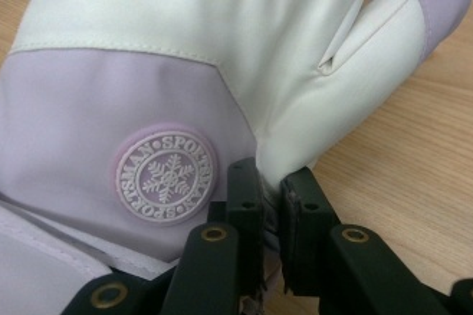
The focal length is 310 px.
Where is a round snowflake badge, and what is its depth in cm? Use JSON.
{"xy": [164, 176], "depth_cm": 8.5}
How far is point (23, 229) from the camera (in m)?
0.081
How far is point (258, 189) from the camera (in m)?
0.084
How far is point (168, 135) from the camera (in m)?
0.084
